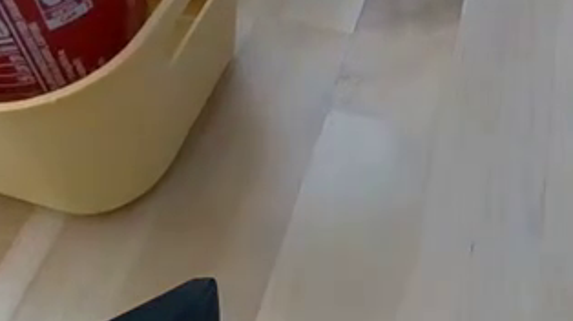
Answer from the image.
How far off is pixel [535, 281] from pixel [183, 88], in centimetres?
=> 14.4 cm or so.
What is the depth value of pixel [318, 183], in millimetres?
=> That's 232 mm.
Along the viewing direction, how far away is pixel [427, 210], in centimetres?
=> It's 22.3 cm away.
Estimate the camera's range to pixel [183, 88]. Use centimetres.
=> Somewhere near 21.7 cm.
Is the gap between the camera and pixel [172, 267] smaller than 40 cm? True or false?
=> True
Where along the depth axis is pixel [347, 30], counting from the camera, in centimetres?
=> Maybe 28.4 cm.
